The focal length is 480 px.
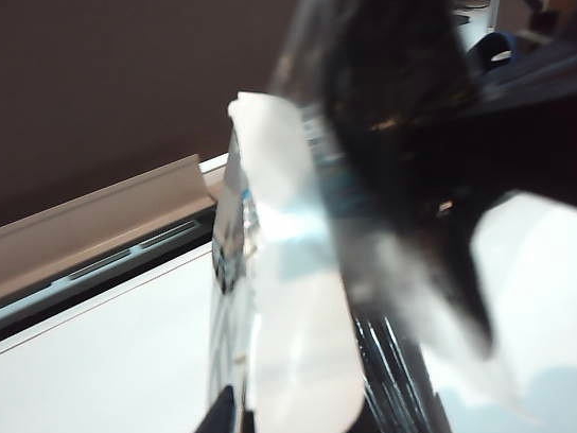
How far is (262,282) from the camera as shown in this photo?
0.287 feet

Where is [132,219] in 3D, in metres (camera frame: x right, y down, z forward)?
(-0.180, 0.003, 0.553)

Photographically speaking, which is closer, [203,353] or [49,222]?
[203,353]

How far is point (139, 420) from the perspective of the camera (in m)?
0.353

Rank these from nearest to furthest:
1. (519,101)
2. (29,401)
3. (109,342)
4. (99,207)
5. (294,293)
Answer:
(294,293)
(519,101)
(29,401)
(109,342)
(99,207)

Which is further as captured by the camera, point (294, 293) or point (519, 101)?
point (519, 101)

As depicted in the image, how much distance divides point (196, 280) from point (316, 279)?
1.303 feet

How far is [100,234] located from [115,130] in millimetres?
117

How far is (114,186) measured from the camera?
20.91 inches

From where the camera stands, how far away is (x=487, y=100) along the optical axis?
13.5 centimetres

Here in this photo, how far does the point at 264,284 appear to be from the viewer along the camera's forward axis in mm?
87

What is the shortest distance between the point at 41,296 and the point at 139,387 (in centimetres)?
17.0

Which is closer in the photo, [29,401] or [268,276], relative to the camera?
[268,276]

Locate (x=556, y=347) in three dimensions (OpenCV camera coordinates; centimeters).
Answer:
(20.4, 10.0, 37.0)

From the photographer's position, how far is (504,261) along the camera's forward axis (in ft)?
1.486

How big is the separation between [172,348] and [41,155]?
256 millimetres

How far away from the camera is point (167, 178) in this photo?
1.844 feet

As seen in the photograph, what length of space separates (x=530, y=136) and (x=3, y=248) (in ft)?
1.655

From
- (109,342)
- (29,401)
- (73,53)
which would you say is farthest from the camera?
(73,53)

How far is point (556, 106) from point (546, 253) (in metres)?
0.384

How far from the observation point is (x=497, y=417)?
32.9cm

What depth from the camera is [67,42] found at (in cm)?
47.0

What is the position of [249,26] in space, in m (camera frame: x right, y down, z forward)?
(-0.046, -0.228, 0.576)
